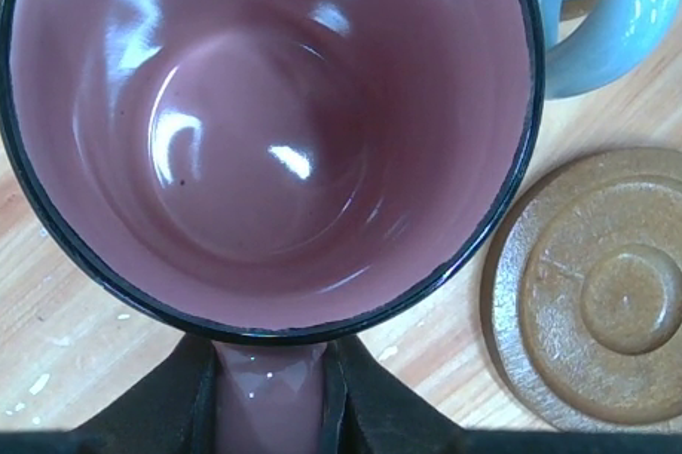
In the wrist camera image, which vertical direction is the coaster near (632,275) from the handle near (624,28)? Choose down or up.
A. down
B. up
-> A
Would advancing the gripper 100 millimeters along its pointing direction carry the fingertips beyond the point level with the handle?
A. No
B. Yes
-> B
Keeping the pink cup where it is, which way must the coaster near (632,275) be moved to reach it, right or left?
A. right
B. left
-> B
